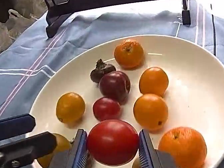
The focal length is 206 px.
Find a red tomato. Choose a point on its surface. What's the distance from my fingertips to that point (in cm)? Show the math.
Where the fingertips would meet: pixel (115, 140), depth ≈ 12.9 cm
Red tomato: pixel (112, 142), depth ≈ 11.7 cm
Forward = object depth - fingertip depth = 11.7 - 12.9 = -1.2 cm
Right of the fingertips ≈ -0.1 cm
Down from the fingertips ≈ -0.2 cm
Distance = sqrt(forward^2 + right^2 + down^2) = sqrt((-1.2)^2 + (-0.1)^2 + (-0.2)^2) = 1.2 cm
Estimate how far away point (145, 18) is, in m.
0.441
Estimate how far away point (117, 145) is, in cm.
11.6
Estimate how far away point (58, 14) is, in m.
0.540
